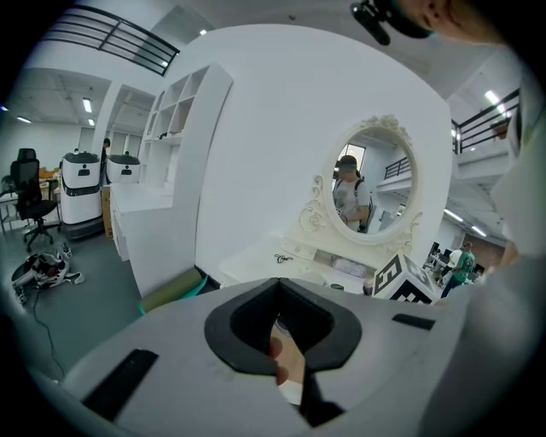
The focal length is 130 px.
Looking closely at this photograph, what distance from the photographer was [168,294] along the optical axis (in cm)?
73.5

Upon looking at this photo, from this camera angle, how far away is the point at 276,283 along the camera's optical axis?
0.308 ft

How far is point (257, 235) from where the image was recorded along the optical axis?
0.829 meters

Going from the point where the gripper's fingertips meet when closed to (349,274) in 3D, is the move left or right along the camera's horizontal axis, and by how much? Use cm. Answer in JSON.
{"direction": "right", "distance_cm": 34.8}

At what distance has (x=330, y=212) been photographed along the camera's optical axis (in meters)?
0.629

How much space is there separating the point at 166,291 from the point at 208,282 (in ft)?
1.306

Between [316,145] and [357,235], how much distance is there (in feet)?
1.745

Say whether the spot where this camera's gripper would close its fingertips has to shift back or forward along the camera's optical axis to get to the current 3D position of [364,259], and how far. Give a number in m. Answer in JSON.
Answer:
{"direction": "forward", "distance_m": 0.409}

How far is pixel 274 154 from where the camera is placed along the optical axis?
72.4 centimetres

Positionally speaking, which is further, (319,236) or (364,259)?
(319,236)

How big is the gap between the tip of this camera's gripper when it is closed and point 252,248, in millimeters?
475

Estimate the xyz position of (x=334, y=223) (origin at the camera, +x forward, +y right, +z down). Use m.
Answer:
(0.627, 0.308, 0.030)

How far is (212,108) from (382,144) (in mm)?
1176

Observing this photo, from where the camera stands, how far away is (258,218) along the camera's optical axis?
2.659ft

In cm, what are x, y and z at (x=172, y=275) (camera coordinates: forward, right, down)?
(89.8, -89.6, 50.9)

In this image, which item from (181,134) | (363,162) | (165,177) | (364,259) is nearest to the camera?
(364,259)

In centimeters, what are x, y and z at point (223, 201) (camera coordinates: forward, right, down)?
(89.9, -37.3, -12.0)

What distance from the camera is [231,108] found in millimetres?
797

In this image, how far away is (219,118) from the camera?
33.22 inches

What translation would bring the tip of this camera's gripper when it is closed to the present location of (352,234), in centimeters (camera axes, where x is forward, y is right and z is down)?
(49.4, 39.4, 3.4)

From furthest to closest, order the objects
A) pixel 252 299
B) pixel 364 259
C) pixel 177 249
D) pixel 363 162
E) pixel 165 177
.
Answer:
1. pixel 165 177
2. pixel 177 249
3. pixel 363 162
4. pixel 364 259
5. pixel 252 299

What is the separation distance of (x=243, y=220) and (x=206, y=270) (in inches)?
27.18

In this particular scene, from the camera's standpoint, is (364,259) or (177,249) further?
(177,249)

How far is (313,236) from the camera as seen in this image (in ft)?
2.165

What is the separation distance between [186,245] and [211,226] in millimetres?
308

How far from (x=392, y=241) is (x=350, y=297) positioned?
74.3 centimetres

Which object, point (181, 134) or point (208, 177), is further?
point (208, 177)
